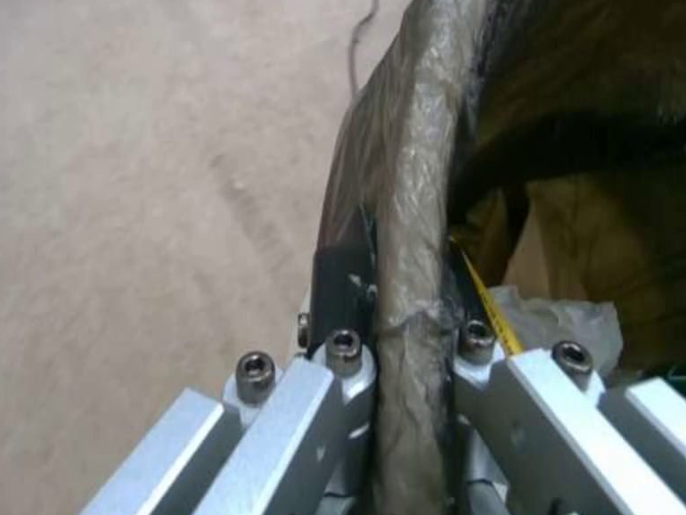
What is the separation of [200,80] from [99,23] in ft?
0.88

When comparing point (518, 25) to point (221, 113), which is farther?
point (221, 113)

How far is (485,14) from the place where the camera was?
116 mm

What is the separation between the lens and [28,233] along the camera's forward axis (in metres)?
0.58

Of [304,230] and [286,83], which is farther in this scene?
[286,83]

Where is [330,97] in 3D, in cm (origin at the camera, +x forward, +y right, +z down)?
(79.0, -2.3, -21.9)

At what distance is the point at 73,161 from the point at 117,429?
1.184ft

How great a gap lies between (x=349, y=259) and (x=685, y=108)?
0.582ft

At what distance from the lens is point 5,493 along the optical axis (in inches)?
16.81

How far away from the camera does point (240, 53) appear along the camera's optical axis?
834 mm

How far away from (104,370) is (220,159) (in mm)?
297

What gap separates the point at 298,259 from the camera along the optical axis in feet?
1.98

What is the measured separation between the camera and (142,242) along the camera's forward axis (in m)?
0.59

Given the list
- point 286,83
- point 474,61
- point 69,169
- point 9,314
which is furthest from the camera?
point 286,83

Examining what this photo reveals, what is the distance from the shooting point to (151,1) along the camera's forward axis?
90.2 centimetres

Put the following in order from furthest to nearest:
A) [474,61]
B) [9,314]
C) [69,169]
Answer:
[69,169] → [9,314] → [474,61]

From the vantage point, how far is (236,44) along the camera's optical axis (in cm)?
85.0

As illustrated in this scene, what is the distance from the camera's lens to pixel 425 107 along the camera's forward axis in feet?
0.36

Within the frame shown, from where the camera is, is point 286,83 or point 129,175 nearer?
point 129,175

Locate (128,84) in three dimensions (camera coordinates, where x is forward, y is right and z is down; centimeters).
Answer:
(76.0, -38.6, -23.4)

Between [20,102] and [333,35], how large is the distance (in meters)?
0.58

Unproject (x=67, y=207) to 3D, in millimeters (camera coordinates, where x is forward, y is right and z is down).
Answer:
(610, -399, -55)

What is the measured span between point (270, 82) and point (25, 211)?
1.389 ft
